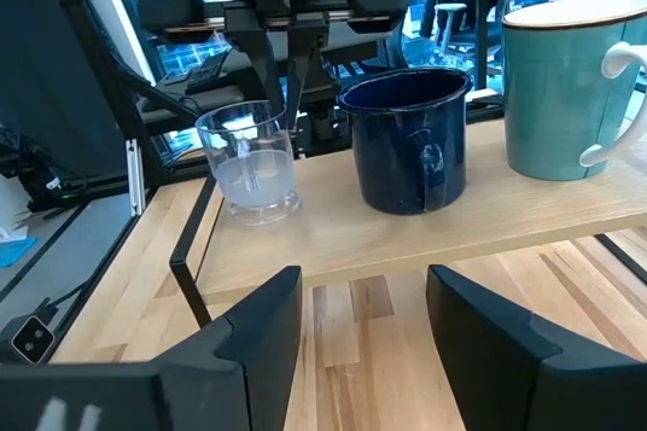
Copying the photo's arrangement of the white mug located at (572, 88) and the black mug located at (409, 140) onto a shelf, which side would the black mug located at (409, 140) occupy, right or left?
Left.
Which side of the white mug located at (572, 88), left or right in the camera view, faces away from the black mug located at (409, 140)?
Right.
